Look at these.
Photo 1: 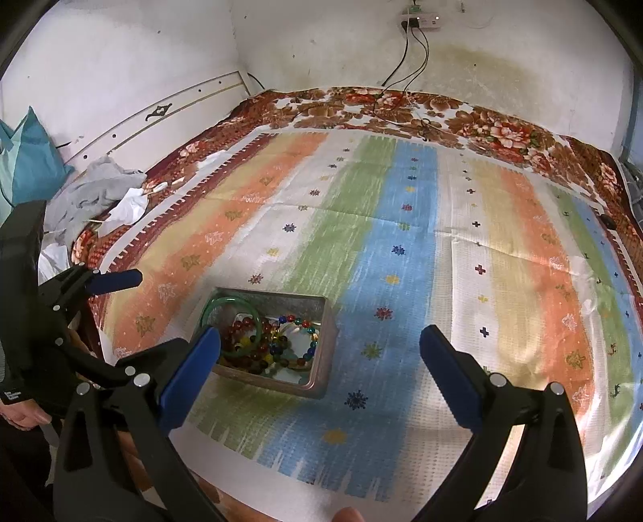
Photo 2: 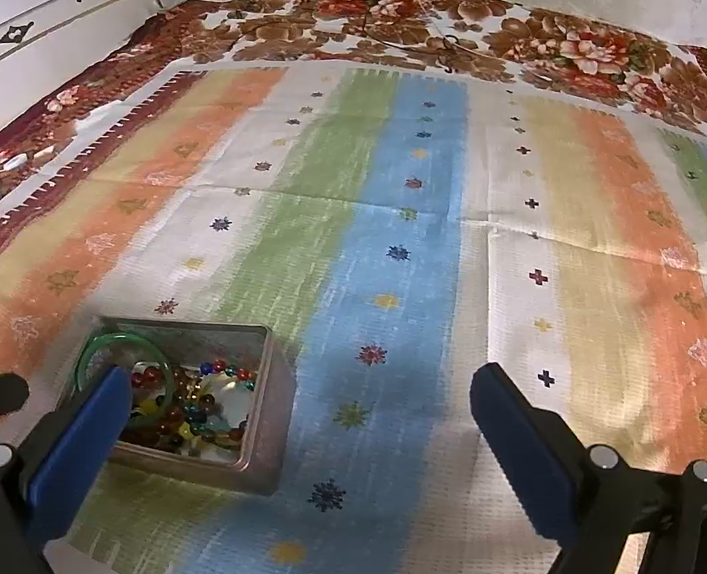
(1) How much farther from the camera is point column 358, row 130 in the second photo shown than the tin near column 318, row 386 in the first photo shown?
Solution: 35.9 centimeters
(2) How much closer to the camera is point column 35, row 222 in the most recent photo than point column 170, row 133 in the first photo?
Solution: 38.4 centimeters
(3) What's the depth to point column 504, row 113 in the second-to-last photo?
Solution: 71.7 centimeters
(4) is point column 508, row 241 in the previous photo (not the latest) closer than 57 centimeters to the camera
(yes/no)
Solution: Yes
